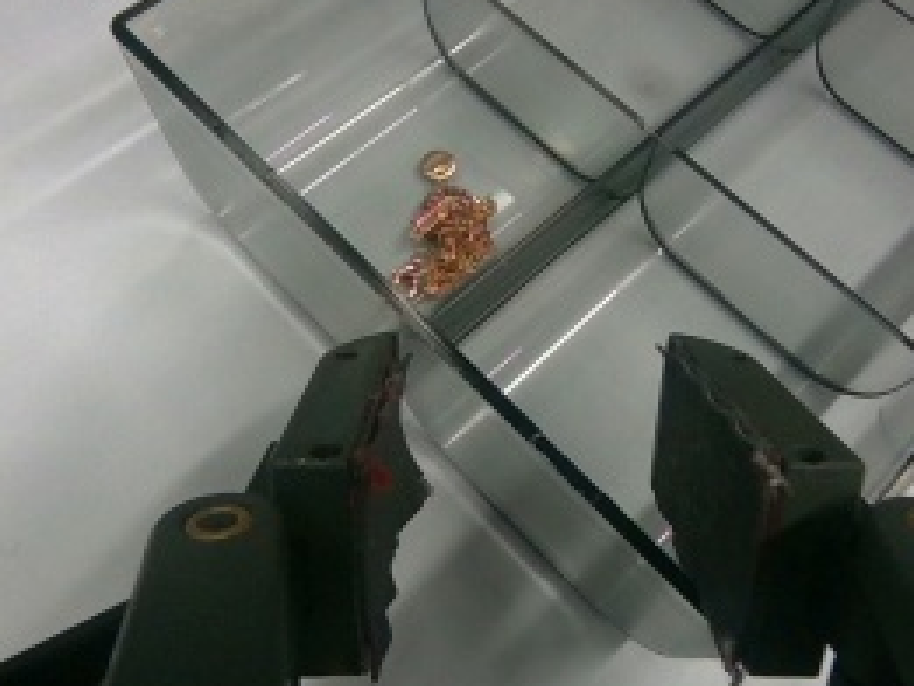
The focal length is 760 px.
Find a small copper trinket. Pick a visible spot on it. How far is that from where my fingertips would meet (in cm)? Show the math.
Where the fingertips would meet: pixel (530, 388), depth ≈ 11.2 cm
Small copper trinket: pixel (449, 232), depth ≈ 14.7 cm
Forward = object depth - fingertip depth = 14.7 - 11.2 = 3.5 cm
Right of the fingertips ≈ -1.2 cm
Down from the fingertips ≈ -2.9 cm
Distance = sqrt(forward^2 + right^2 + down^2) = sqrt(3.5^2 + (-1.2)^2 + (-2.9)^2) = 4.7 cm
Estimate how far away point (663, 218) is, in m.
0.145
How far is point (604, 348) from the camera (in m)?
0.144
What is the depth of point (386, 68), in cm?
16.4
